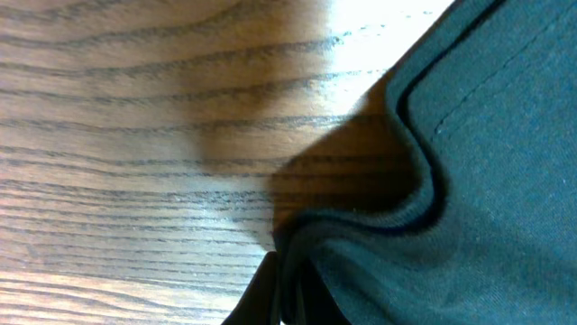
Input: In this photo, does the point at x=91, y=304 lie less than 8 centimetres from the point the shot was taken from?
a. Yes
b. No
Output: b
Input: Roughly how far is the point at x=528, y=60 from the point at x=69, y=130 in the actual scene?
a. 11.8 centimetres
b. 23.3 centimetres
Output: a
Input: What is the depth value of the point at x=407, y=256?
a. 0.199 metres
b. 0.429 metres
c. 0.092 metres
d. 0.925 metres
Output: c
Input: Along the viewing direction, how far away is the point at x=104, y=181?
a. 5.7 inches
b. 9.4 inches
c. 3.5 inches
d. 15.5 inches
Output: c
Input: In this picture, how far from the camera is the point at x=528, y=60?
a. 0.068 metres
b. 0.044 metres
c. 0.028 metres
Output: a
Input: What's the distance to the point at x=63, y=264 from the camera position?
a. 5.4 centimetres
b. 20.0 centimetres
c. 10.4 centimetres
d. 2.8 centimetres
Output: c
